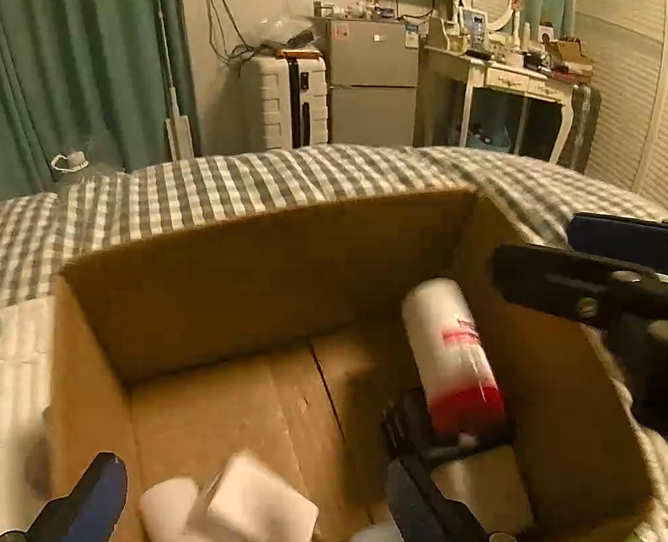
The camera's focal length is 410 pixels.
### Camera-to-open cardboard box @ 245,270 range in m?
0.19 m

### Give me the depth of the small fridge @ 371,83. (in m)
1.63 m

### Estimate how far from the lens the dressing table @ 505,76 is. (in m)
1.66 m

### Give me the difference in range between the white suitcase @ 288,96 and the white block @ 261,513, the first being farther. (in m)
1.37 m

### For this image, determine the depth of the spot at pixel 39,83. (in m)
1.45 m

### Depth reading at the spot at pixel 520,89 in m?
1.71 m

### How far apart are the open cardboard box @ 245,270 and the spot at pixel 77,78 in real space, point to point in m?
2.00 m

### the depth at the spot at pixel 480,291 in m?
0.23 m

